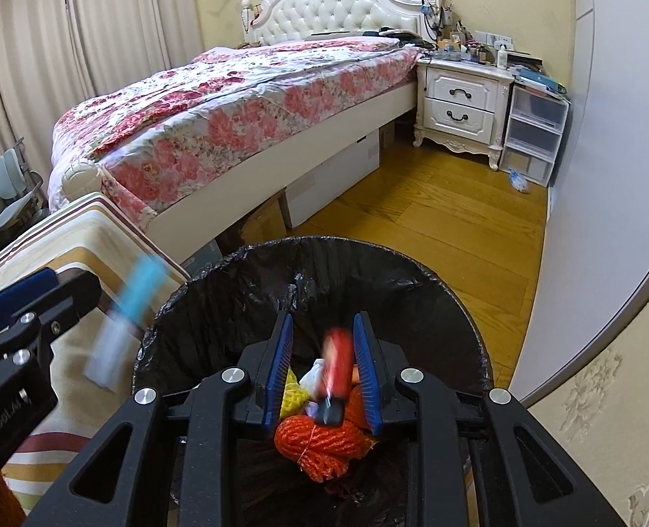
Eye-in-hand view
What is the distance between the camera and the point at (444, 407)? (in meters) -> Depth: 0.064 m.
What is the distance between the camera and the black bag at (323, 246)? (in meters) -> Depth: 0.280 m.
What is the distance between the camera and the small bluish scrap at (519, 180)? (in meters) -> Depth: 1.245 m.
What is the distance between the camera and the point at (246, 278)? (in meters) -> Depth: 0.275 m.
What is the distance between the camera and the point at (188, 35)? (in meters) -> Depth: 2.085 m.
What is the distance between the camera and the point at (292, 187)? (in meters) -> Depth: 1.046 m.
